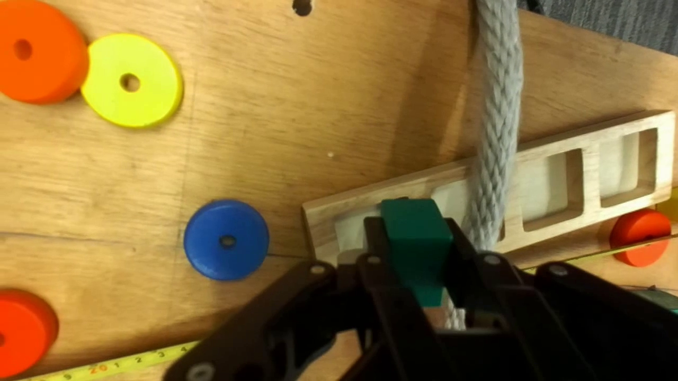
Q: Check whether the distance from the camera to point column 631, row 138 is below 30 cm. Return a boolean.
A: True
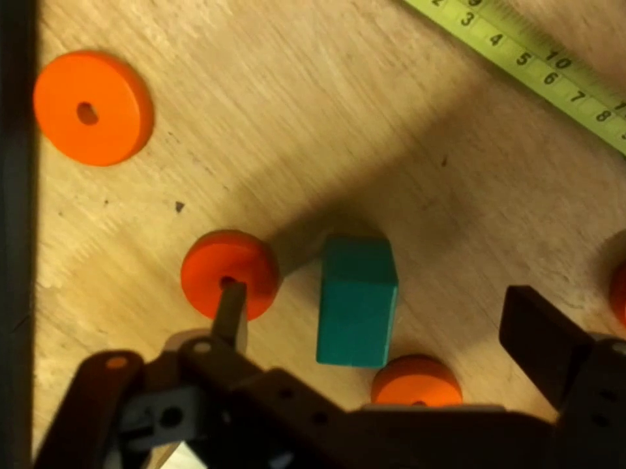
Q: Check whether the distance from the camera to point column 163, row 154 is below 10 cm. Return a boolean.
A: False
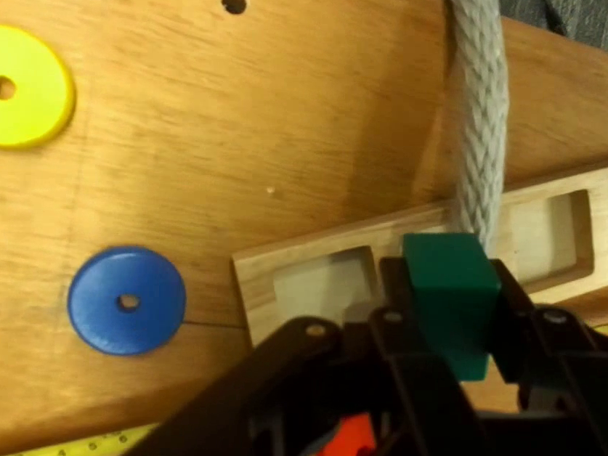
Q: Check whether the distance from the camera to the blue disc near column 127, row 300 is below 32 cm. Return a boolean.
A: True
